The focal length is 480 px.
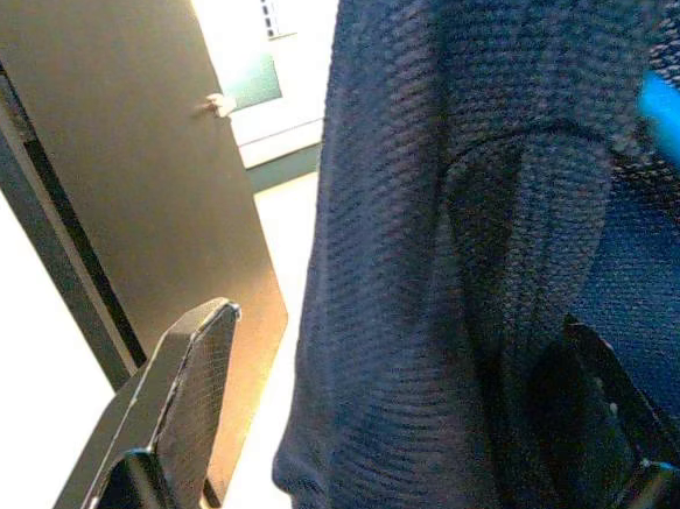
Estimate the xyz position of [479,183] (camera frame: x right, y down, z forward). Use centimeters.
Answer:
(2.0, -1.0, 6.9)

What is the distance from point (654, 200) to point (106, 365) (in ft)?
2.63

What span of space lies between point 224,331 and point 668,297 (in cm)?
8.8

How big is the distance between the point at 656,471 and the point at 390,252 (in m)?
0.05

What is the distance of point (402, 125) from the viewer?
6.6cm

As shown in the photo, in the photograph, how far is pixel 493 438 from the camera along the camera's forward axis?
3.54 inches

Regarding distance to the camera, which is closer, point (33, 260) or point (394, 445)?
point (394, 445)

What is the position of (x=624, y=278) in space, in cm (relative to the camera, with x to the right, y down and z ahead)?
(5.6, 0.5, 9.3)

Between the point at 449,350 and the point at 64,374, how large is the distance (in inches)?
30.90

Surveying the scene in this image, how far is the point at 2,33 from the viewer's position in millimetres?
670

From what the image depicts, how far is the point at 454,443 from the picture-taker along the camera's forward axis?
0.08m

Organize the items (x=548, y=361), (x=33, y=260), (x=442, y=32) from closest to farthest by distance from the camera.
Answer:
(x=442, y=32) → (x=548, y=361) → (x=33, y=260)

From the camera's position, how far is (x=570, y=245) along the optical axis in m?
0.07

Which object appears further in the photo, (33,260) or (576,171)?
(33,260)

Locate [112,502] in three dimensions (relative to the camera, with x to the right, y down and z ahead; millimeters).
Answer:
(-30, 33, 62)

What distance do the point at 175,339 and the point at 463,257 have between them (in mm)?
53

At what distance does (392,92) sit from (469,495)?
7.0 cm

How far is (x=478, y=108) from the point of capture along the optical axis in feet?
0.21

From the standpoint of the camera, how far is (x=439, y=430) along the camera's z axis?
7.9 cm

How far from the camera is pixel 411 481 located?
0.270 feet

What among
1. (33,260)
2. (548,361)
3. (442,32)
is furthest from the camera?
(33,260)

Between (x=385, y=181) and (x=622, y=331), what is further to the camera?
(x=622, y=331)

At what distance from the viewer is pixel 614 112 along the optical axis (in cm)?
6.1
